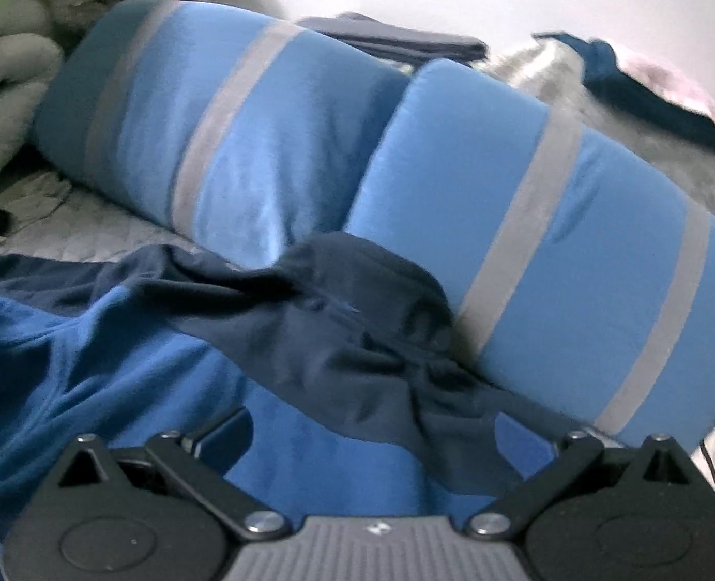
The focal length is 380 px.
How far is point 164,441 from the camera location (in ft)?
0.264

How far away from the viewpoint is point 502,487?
27.7 cm

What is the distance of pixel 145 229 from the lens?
0.477 metres

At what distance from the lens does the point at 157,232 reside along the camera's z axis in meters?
0.483

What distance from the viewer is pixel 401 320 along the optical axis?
348 mm

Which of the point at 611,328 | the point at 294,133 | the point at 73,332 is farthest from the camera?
the point at 294,133

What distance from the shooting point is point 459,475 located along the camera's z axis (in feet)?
0.937

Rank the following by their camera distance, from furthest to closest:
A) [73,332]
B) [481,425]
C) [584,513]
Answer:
[481,425] → [73,332] → [584,513]

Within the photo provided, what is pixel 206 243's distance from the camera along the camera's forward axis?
47.5 cm

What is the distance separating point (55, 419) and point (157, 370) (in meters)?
0.094

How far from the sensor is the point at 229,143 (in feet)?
1.395

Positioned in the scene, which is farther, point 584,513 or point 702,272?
point 702,272

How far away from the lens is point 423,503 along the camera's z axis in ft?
0.826

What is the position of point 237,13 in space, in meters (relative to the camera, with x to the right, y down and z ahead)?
(-0.174, -0.395, 0.419)

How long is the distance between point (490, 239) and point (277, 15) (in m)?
0.736

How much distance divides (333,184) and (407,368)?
22.4 centimetres

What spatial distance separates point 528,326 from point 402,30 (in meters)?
0.485

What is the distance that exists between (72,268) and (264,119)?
0.941 feet

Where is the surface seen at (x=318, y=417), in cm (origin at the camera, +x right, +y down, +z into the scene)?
(-3.3, 10.2, 29.8)

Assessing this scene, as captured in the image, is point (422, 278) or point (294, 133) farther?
point (294, 133)

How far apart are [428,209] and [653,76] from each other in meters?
0.390

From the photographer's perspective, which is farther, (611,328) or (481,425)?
(611,328)

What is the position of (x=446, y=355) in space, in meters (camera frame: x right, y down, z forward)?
(0.086, 0.063, 0.359)
